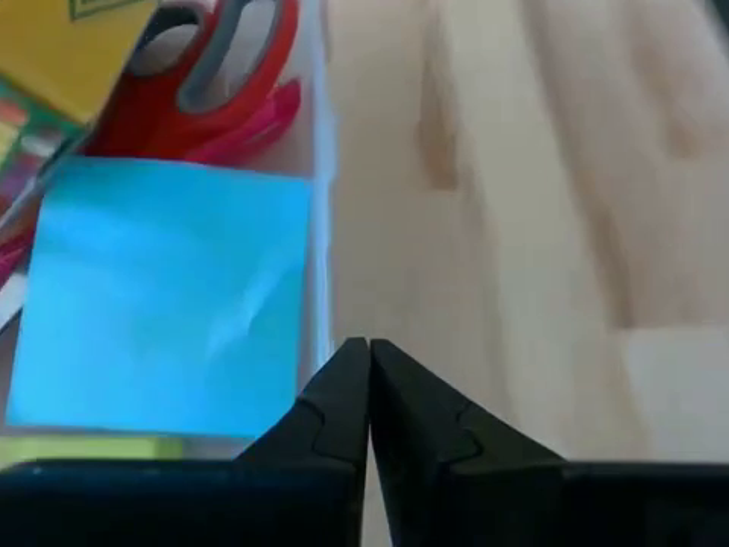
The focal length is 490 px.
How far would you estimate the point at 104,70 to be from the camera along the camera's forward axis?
0.114 metres

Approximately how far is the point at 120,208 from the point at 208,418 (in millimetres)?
64

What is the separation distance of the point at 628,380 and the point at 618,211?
66 mm

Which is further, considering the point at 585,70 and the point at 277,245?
the point at 585,70

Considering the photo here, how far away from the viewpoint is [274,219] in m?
0.144

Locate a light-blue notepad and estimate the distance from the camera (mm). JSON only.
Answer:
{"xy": [163, 297], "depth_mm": 132}

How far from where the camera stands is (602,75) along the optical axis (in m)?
0.224

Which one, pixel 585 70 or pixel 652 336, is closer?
pixel 652 336

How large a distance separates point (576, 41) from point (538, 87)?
37mm

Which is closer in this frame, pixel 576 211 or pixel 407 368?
pixel 407 368

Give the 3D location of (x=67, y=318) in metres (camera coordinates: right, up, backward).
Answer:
(-0.079, -0.012, -0.125)

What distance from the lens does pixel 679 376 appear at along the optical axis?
17.0cm

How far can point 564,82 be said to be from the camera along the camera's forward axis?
0.219m

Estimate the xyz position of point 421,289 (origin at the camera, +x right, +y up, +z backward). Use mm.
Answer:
(19, -6, -171)

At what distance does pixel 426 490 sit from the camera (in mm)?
65

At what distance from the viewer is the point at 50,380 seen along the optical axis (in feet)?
0.398

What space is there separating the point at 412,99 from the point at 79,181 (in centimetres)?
13.2

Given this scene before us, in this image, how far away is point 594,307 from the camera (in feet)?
0.580
